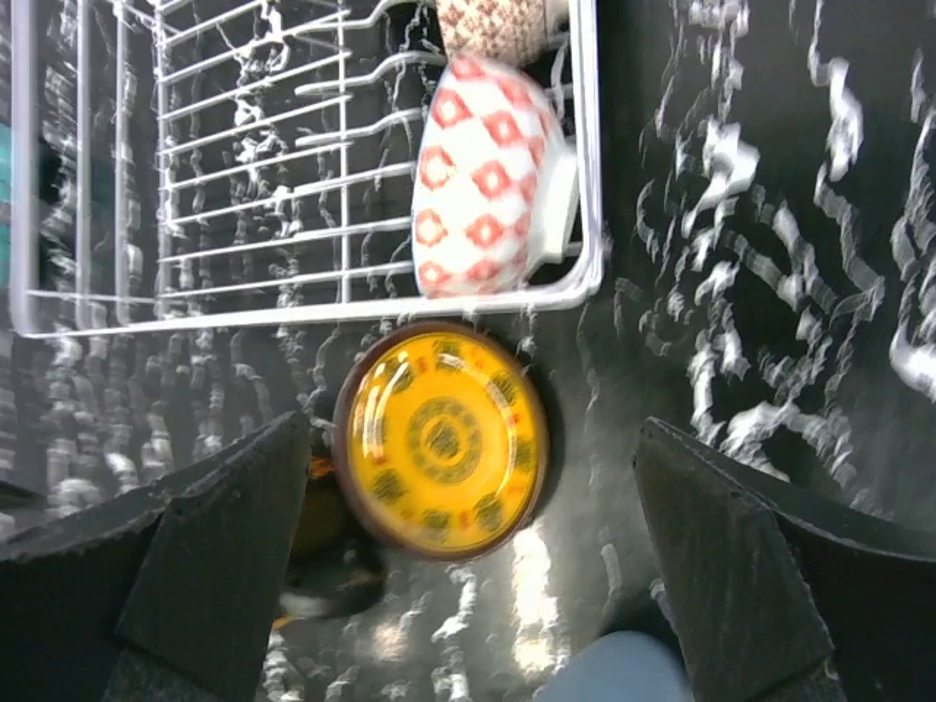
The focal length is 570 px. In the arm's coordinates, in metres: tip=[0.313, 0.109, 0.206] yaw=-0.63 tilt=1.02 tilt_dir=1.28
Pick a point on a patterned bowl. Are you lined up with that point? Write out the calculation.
Patterned bowl: at (477, 174)
Spot straight below the gripper: (636, 410)
Error right in the picture ≈ -0.030 m
Error up in the picture ≈ 0.096 m
Picture right, in the arm's axes = (cos(yaw), sin(yaw)) = (cos(-0.63), sin(-0.63)) = (0.808, -0.589)
Picture up, in the arm's axes = (-sin(yaw), cos(yaw)) = (0.589, 0.808)
Move = error right × picture right + error up × picture up = -0.030 × (0.808, -0.589) + 0.096 × (0.589, 0.808) = (0.032, 0.095) m
Target = tip + move = (0.313, 0.109) + (0.032, 0.095) = (0.345, 0.204) m
Length of the move = √(0.032² + 0.095²) = 0.100 m
Lined up (within 0.02 m)? 0.100 ≥ 0.02, so no
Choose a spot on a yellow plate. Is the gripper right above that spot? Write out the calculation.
Yellow plate: at (440, 439)
Spot straight below the gripper: (636, 410)
Error right in the picture ≈ -0.123 m
Error up in the picture ≈ -0.019 m
Picture right, in the arm's axes = (cos(yaw), sin(yaw)) = (cos(-0.63), sin(-0.63)) = (0.808, -0.589)
Picture up, in the arm's axes = (-sin(yaw), cos(yaw)) = (0.589, 0.808)
Move = error right × picture right + error up × picture up = -0.123 × (0.808, -0.589) + (-0.019) × (0.589, 0.808) = (-0.111, 0.057) m
Target = tip + move = (0.313, 0.109) + (-0.111, 0.057) = (0.202, 0.166) m
Length of the move = √((-0.111)² + 0.057²) = 0.125 m
Lined up (within 0.02 m)? 0.125 ≥ 0.02, so no
